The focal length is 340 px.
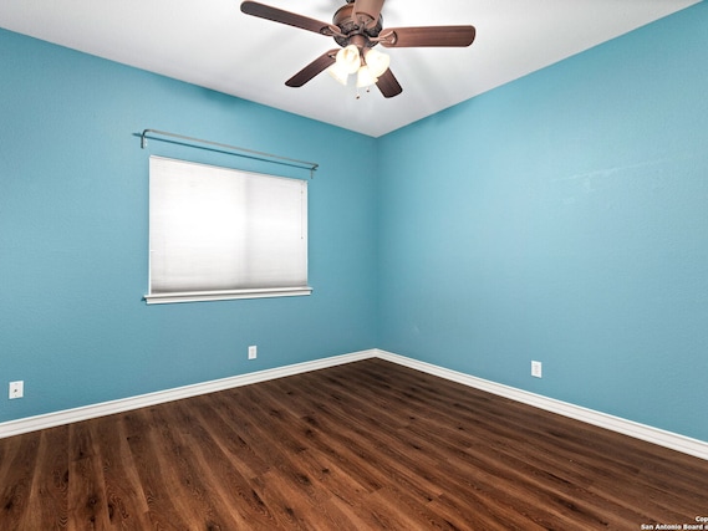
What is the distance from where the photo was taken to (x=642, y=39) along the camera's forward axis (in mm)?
2281

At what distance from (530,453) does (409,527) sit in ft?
3.39

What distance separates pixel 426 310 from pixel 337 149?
2059 millimetres

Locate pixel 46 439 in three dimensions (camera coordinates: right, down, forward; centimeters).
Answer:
(-199, 112, 219)

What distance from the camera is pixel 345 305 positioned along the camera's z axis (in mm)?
3980

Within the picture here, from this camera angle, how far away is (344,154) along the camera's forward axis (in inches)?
157

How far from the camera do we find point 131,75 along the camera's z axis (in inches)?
105

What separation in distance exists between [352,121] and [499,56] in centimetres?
162

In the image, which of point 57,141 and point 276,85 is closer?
point 57,141

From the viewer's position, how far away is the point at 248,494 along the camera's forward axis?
5.58 feet

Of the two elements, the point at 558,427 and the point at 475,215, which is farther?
the point at 475,215

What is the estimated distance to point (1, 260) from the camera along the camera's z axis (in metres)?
2.22

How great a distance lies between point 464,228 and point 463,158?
68 centimetres

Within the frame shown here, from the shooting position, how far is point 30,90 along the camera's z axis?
2.31 meters

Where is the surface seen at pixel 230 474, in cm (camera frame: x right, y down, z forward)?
(-67, 114, 186)

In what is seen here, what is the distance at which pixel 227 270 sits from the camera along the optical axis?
3143 millimetres

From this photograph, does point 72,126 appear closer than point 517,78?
Yes

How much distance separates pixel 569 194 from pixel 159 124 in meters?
3.30

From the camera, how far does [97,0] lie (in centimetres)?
200

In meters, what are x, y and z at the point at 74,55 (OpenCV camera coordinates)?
(-2.03, -1.53, 2.46)

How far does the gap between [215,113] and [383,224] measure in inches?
84.2
